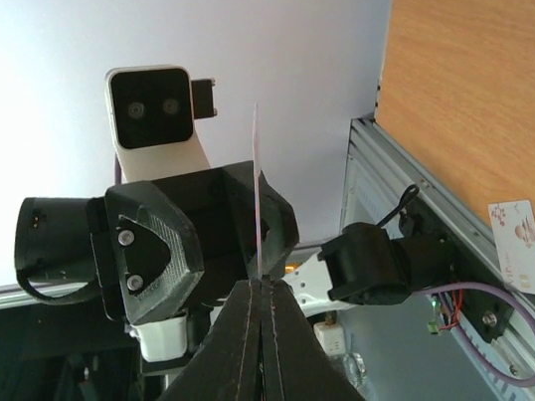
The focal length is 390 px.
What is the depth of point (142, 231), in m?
0.182
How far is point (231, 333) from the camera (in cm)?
6.6
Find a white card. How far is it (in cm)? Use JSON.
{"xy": [516, 236], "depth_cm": 36.9}
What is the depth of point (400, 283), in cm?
41.6
